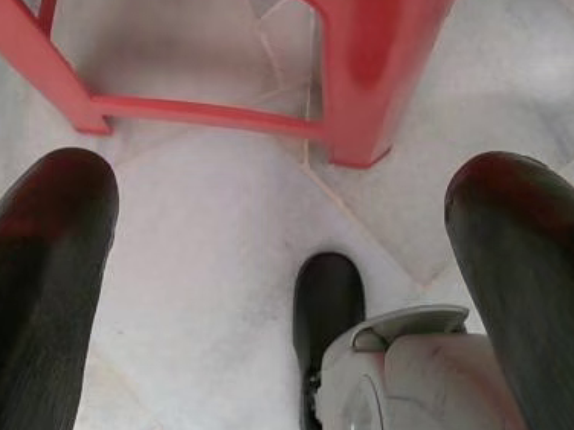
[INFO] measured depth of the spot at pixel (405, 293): 644 mm.
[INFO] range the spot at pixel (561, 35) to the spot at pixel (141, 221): 484 mm.
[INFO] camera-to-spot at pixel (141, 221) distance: 641 mm.
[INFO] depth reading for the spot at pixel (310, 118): 639 mm.
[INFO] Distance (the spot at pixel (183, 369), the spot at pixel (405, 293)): 240 mm.
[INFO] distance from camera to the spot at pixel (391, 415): 258 mm.
